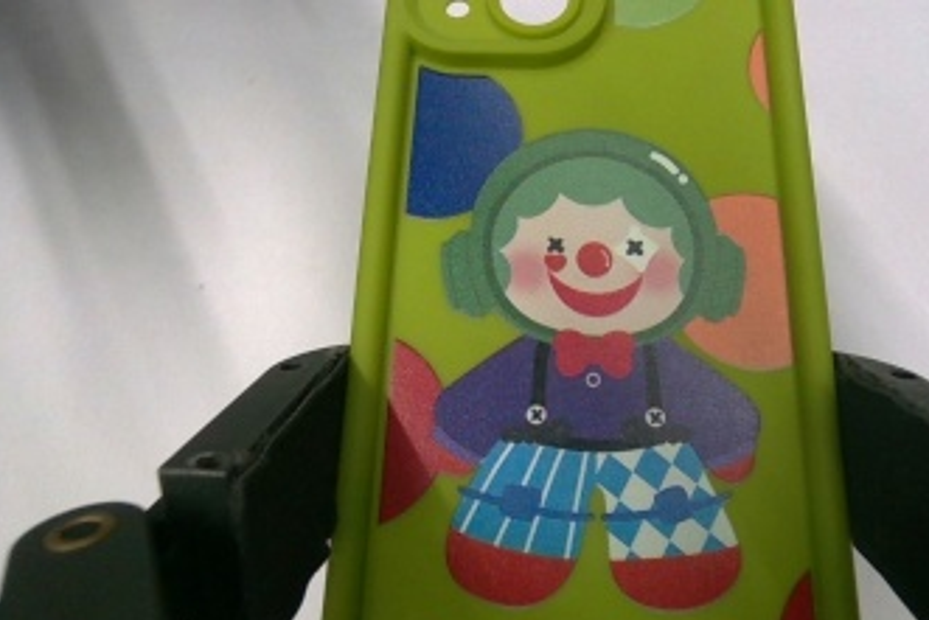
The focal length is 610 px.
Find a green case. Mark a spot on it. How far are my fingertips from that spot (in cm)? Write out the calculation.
Where the fingertips would meet: at (572, 383), depth ≈ 11.2 cm
Green case: at (593, 517), depth ≈ 7.7 cm
Forward = object depth − fingertip depth = 7.7 − 11.2 = -3.5 cm
Right of the fingertips ≈ 0.0 cm
Down from the fingertips ≈ 1.4 cm
Distance = √(forward² + right² + down²) = √((-3.5)² + 0.0² + 1.4²) = 3.8 cm
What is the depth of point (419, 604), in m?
0.075
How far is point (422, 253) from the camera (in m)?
0.088
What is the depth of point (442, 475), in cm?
7.9
